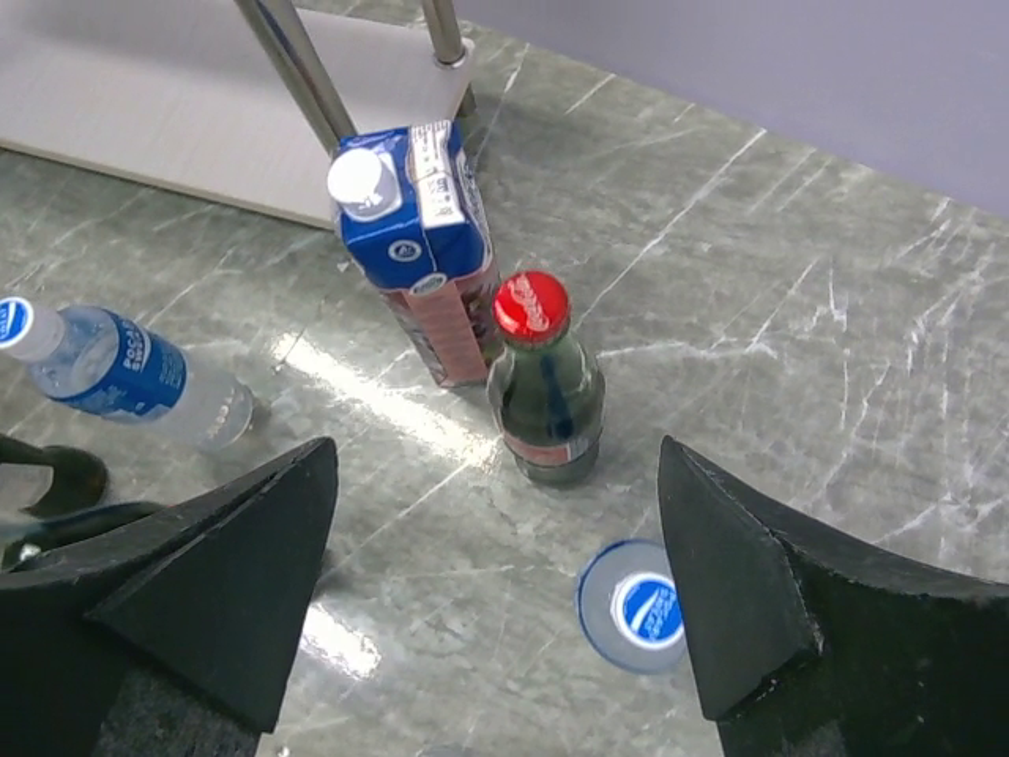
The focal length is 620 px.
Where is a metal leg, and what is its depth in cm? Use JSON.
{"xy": [331, 119], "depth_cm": 37.8}
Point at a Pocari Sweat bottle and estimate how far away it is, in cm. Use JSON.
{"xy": [92, 361], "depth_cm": 35.9}
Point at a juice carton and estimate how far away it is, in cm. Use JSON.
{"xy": [407, 208], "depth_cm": 29.5}
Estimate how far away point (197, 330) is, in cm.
55.1
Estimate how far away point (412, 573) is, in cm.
47.0
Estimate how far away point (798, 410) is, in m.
0.479
